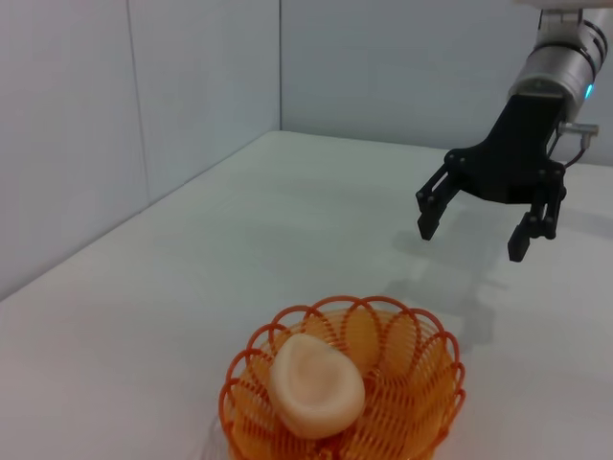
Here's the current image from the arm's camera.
Between the spot at pixel column 49, row 291 and the spot at pixel column 464, row 199, the greater distance from the camera belongs to the spot at pixel column 464, row 199.
Between the spot at pixel column 49, row 291 and the spot at pixel column 547, row 418, the distance is 40.2 centimetres.
The distance from the camera to the spot at pixel column 443, row 424 is 32.3 centimetres.
